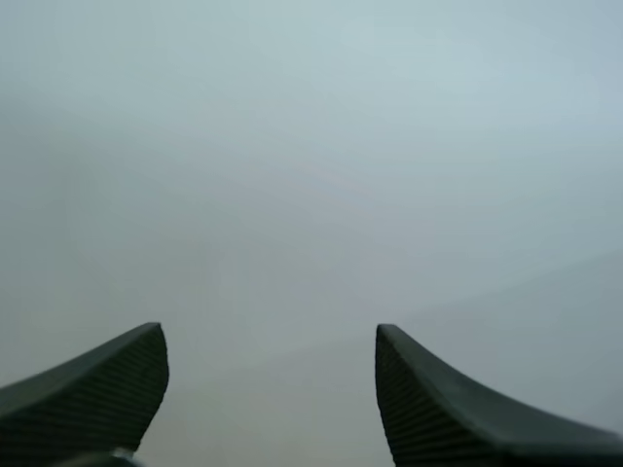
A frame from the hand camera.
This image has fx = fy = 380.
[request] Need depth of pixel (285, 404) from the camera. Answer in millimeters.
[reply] roughly 412mm
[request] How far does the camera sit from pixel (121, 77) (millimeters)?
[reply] roughly 357mm
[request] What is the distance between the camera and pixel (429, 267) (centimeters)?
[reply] roughly 36.0cm
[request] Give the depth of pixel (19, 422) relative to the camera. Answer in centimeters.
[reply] roughly 6.3cm
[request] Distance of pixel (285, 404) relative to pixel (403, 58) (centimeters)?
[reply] roughly 36.8cm
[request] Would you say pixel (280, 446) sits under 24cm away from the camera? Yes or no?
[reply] no
